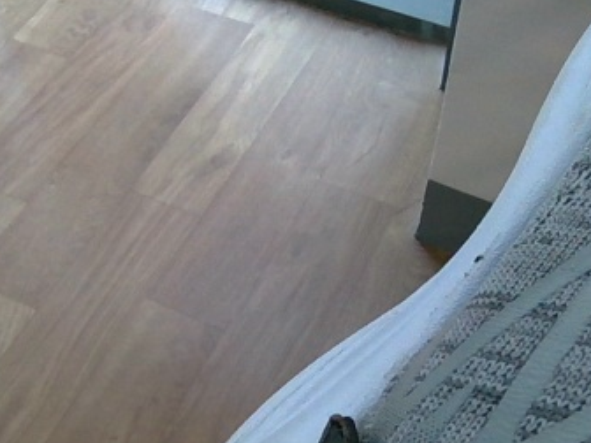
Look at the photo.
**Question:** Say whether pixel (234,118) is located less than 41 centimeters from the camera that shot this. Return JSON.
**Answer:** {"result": false}

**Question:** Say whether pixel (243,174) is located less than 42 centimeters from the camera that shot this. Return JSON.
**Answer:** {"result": false}

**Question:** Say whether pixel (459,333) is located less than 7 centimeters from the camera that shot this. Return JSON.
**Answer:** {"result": false}

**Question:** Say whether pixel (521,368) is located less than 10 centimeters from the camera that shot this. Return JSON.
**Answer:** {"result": true}

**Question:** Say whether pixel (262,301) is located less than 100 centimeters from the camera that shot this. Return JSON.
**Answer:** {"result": true}

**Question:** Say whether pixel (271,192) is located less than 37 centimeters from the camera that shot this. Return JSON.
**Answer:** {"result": false}

